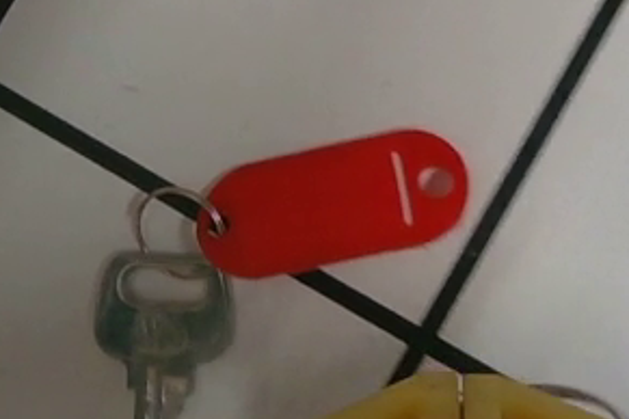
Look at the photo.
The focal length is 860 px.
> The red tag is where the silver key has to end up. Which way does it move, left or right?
Right
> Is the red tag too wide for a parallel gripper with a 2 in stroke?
No
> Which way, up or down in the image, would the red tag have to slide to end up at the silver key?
Down
